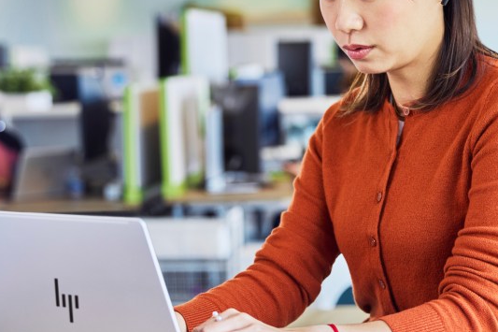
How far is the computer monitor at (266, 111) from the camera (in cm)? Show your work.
Opposite edges: (261, 72), (276, 145)
True span ≈ 36.8 cm
Span in the image = √((276 − 261)² + (145 − 72)²) = 75 px
Focal length ≈ 1030 px
Depth = focal length × true span / span in the image = 1030 × 36.8 / 75 = 505.4 cm
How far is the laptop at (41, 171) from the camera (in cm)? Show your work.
Opposite edges: (18, 161), (78, 161)
True span ≈ 25.3 cm
Span in the image = 78 − 18 = 60 px
Depth = focal length × true span / span in the image = 1030 × 25.3 / 60 = 434.3 cm
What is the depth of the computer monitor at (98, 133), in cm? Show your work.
Opposite edges: (96, 99), (96, 159)
True span ≈ 26.3 cm
Span in the image = 159 − 99 = 60 px
Depth = focal length × true span / span in the image = 1030 × 26.3 / 60 = 451.5 cm
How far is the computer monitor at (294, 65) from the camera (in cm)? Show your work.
Opposite edges: (294, 40), (296, 97)
True span ≈ 38.9 cm
Span in the image = √((296 − 294)² + (97 − 40)²) = 57 px
Depth = focal length × true span / span in the image = 1030 × 38.9 / 57 = 702.9 cm
